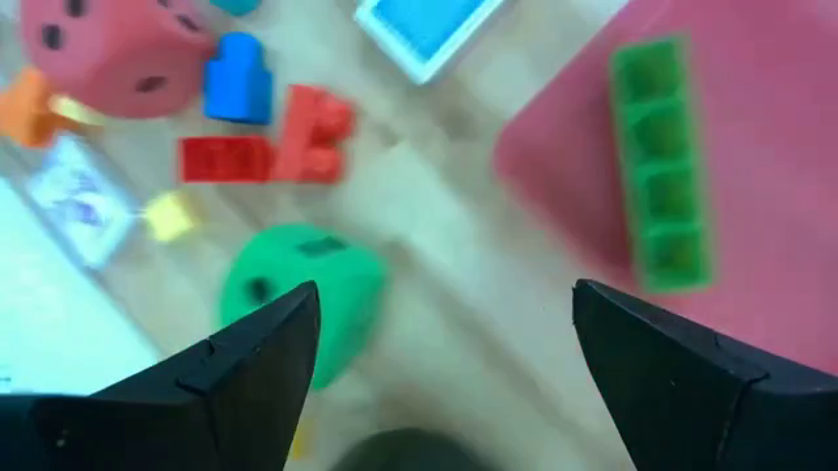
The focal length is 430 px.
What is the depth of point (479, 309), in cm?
28.6
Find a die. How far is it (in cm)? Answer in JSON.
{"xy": [121, 52], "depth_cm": 25.2}
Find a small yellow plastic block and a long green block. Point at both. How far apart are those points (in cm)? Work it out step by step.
Small yellow plastic block: at (170, 217), depth ≈ 32.3 cm
Long green block: at (652, 93), depth ≈ 21.3 cm
Offset across the image ≈ 31.2 cm
Depth offset = 32.3 − 21.3 = 11.0 cm
Straight-line distance = √(offset across the image² + depth offset²) = √(31.2² + 11.0²) = 33.1 cm
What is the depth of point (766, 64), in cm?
22.8
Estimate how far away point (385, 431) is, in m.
0.314
